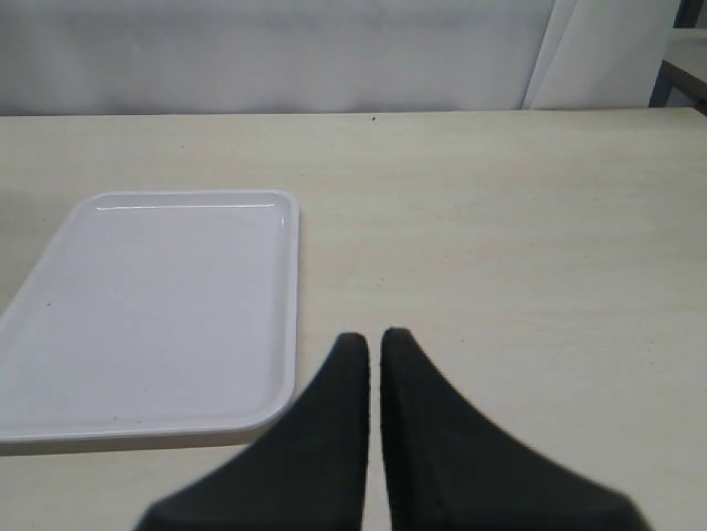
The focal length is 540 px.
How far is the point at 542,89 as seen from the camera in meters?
0.706

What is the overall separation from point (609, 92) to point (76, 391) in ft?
2.266

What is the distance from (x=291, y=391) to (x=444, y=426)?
0.873ft

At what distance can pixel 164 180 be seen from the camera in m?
0.546

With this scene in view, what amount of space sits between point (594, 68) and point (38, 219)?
648mm

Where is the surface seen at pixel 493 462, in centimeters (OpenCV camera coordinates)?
(1.7, 2.6, 6.5)

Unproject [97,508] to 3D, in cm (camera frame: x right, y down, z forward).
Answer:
(-12.9, 13.4, 27.8)

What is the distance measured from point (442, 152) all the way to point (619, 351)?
312 millimetres

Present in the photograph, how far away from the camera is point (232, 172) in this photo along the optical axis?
565 millimetres

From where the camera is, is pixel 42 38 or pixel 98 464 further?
pixel 42 38

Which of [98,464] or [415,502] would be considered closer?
[415,502]

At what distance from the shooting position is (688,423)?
12.82 inches

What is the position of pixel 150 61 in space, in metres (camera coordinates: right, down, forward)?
(-0.244, -0.219, 0.664)

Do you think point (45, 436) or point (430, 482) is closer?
point (430, 482)

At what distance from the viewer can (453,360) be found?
360 millimetres

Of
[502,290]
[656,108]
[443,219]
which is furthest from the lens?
[656,108]

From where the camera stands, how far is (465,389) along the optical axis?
1.118 ft

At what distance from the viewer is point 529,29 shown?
66.0 centimetres

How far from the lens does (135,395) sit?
0.333m

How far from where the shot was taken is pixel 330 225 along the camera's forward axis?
489 mm

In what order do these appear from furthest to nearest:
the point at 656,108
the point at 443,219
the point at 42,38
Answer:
the point at 656,108, the point at 42,38, the point at 443,219

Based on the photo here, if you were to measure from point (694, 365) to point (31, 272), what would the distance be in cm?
47.5

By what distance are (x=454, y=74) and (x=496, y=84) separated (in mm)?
58
